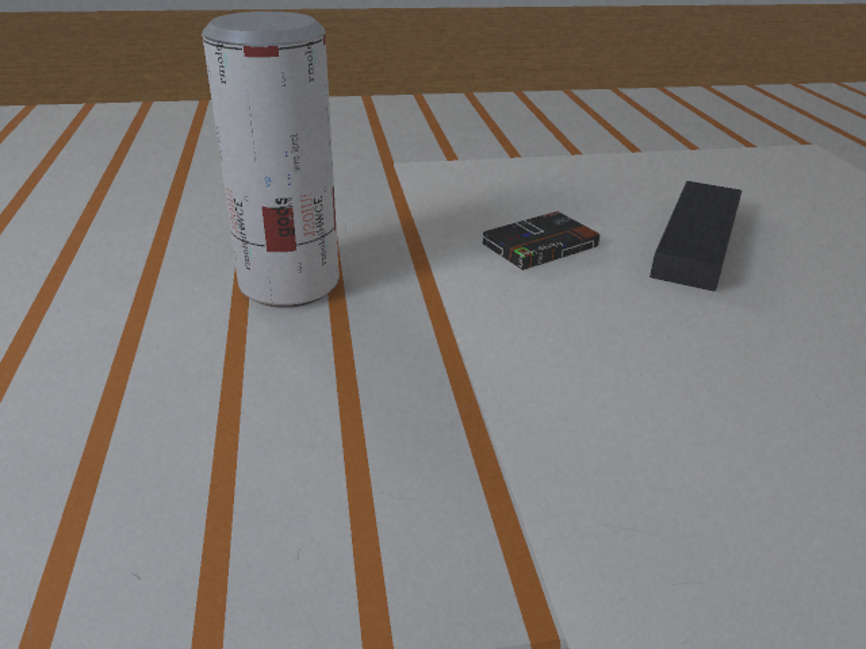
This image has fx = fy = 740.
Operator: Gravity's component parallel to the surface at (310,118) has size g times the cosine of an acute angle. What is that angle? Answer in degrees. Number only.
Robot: 0
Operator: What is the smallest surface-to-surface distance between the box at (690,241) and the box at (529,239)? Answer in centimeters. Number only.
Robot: 3
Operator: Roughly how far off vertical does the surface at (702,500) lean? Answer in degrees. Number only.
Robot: 90
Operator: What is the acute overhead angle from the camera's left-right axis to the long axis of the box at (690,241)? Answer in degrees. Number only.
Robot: 66
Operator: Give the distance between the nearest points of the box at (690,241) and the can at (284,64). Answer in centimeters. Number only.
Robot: 17
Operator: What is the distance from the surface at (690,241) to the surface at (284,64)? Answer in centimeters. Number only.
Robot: 24
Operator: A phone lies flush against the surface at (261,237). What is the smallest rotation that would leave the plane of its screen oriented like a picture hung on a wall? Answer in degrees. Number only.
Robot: 0
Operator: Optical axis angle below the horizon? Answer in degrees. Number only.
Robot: 33
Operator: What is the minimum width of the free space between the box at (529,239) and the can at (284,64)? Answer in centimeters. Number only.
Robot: 9
